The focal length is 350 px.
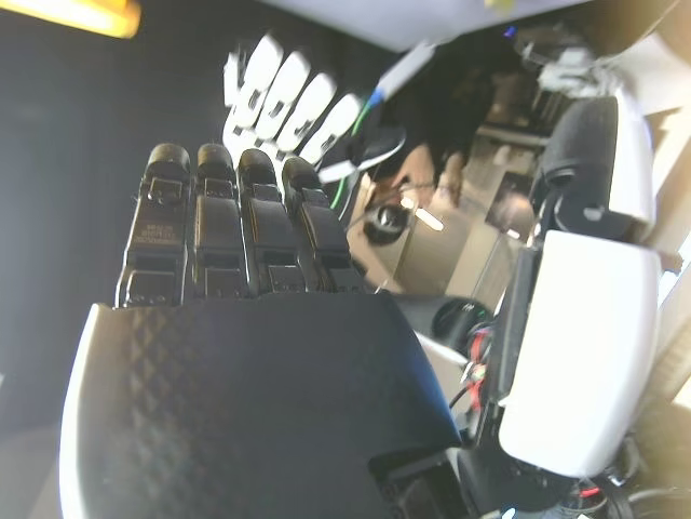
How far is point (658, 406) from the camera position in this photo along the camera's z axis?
388mm

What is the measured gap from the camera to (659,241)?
0.412 meters

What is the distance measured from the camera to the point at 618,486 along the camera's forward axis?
31.6 cm

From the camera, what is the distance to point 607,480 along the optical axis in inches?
12.75

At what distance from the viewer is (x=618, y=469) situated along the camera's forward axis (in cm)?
30.6

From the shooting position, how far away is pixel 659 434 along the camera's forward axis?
0.372m

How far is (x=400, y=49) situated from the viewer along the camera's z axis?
734 mm
